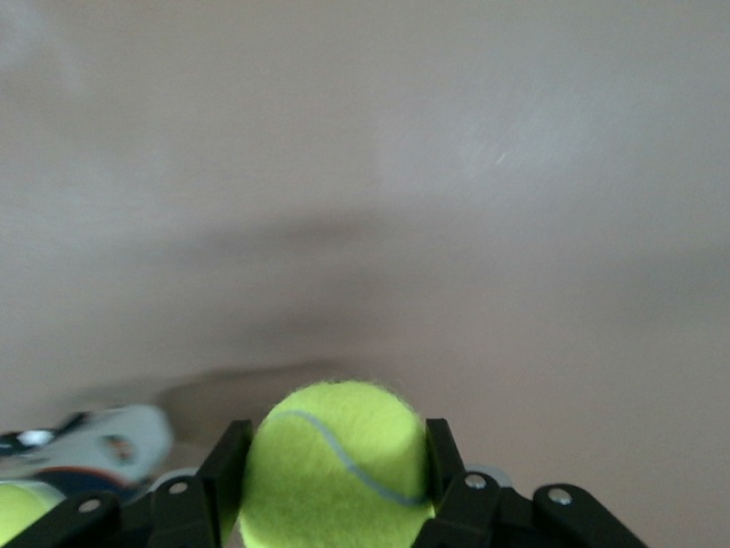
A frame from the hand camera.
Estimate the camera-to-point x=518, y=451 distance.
The camera is separated from point x=518, y=451 by 447 millimetres.
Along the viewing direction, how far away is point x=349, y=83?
In this image, the depth of point x=349, y=83 is roughly 393 millimetres.
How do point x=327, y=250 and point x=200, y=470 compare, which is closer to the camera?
Point x=327, y=250 and point x=200, y=470 differ in depth, and the closer of them is point x=200, y=470.
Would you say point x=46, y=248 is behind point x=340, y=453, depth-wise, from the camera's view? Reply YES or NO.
YES.
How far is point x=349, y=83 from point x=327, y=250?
The estimated distance from point x=327, y=250 to point x=349, y=83 is 152 millimetres.
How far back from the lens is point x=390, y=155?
From the viewpoint of this photo, point x=390, y=155 is 402 millimetres away.
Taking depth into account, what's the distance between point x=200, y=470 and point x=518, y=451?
As the crow flies, point x=200, y=470 to point x=518, y=451 is 402 millimetres.
